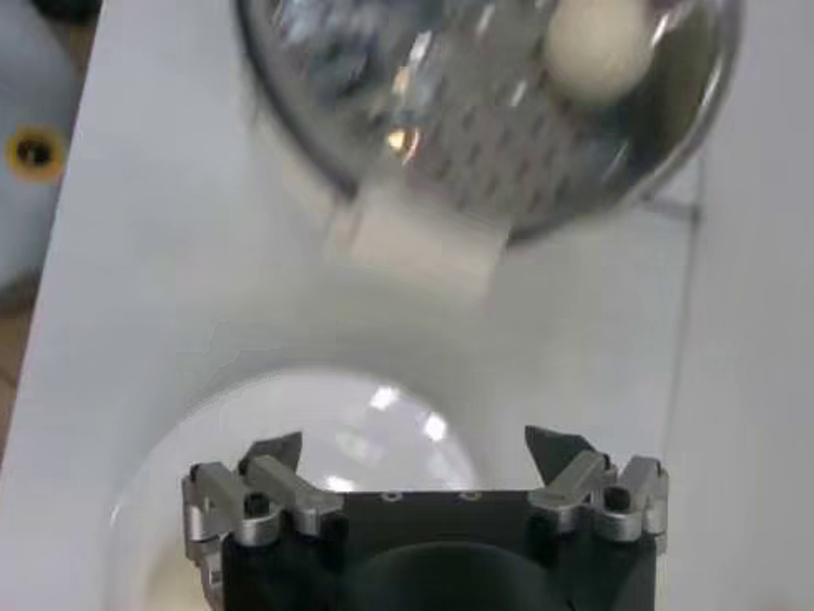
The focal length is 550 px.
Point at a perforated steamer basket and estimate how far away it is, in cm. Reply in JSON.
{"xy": [401, 83], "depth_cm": 33.9}
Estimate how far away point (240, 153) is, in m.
0.450
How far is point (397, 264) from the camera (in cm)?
28.2
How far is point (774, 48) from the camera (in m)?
0.530
